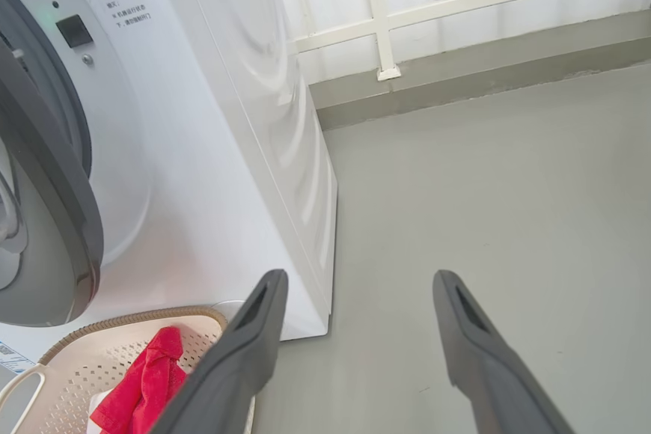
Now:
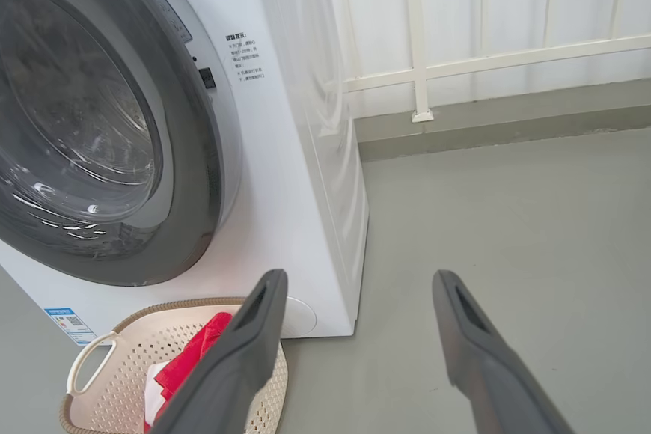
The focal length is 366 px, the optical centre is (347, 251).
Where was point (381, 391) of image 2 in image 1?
[364, 398]
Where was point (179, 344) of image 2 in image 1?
[125, 366]
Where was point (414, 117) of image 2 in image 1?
[380, 74]
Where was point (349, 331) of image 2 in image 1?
[321, 329]
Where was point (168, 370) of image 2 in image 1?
[105, 406]
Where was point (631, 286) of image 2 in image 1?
[635, 245]
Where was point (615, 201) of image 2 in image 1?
[607, 149]
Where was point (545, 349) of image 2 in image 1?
[548, 329]
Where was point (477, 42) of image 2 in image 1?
out of view
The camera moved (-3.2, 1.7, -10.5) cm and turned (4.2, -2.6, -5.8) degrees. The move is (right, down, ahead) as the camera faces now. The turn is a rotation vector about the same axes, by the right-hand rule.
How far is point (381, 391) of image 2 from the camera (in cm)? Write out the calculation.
Same point in image 1: (364, 398)
Lens distortion: small
With the camera's turn undone = (364, 398) rotated by (-4.2, 2.6, 5.8) degrees = (365, 432)
Parallax in y = 432 - 391 = 41 px
Pixels from centre = 432 - 251 = 181 px
Depth = (focal length * move down - pixels from centre * move ahead) / parallax = (366 * 1.7 - 181 * (-10.5)) / 41 = (622.2 - (-1900.5)) / 41 = 2522.7 / 41 = 61.5 cm
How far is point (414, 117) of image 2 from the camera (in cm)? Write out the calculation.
Same point in image 1: (380, 74)
Lens distortion: small
With the camera's turn undone = (380, 74) rotated by (-4.2, 2.6, 5.8) degrees = (411, 110)
Parallax in y = 110 - 117 = -7 px, too small to triangulate
Depth ≈ 135.8 cm
